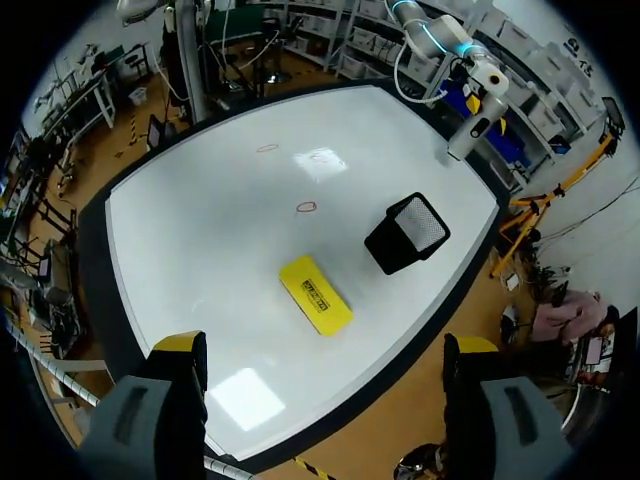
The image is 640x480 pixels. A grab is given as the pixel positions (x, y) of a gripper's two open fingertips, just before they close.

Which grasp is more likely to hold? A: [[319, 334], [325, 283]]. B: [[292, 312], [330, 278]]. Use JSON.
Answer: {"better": "B", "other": "finger_hits_object"}

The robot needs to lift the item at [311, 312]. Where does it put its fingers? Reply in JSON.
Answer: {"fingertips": [[292, 312], [333, 283]]}

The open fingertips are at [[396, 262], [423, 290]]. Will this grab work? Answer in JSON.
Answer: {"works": false, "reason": "slips"}

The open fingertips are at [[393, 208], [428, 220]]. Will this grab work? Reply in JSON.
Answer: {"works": false, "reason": "finger_hits_object"}

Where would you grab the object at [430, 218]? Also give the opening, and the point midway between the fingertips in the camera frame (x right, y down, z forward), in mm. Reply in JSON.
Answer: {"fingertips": [[380, 214], [421, 263]], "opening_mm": 90, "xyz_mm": [105, -8, 277]}

